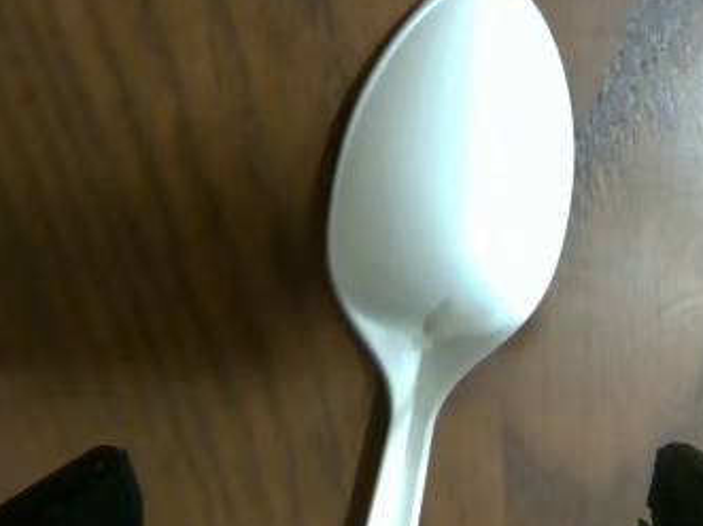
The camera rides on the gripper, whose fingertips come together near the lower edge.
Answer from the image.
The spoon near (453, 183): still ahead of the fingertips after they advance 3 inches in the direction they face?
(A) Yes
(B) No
(B)
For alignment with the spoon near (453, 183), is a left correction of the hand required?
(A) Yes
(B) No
(B)
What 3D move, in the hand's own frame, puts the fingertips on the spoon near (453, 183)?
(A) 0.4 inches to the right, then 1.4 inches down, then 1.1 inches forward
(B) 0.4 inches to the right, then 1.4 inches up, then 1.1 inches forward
(B)
